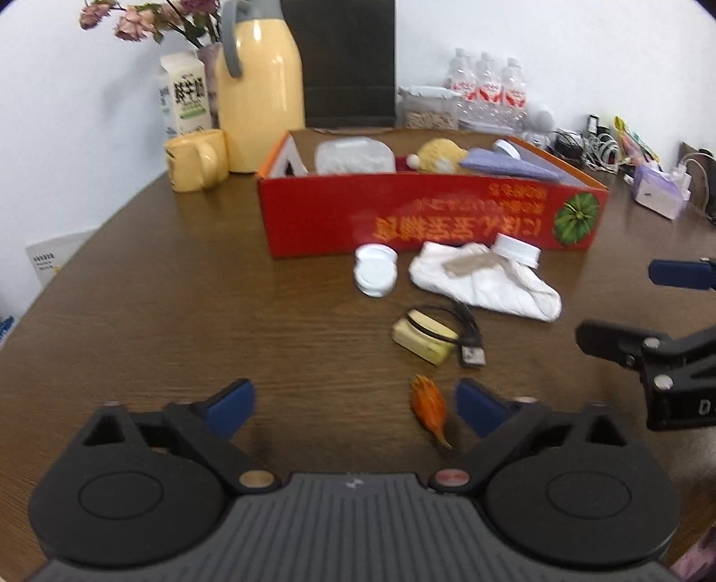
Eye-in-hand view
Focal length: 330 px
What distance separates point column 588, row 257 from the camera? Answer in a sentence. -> In this image, the depth of point column 588, row 257 is roughly 0.282 m.
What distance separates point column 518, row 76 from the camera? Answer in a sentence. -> In this image, the depth of point column 518, row 76 is roughly 0.565 m.
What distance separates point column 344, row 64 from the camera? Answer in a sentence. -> In this image, the depth of point column 344, row 64 is roughly 0.499 m.
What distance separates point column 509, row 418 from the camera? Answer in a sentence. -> In this image, the depth of point column 509, row 418 is roughly 0.085 m.
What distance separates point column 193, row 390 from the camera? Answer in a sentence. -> In this image, the depth of point column 193, row 390 is roughly 0.169 m.
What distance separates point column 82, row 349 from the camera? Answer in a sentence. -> In this image, the depth of point column 82, row 349 is roughly 0.188 m.
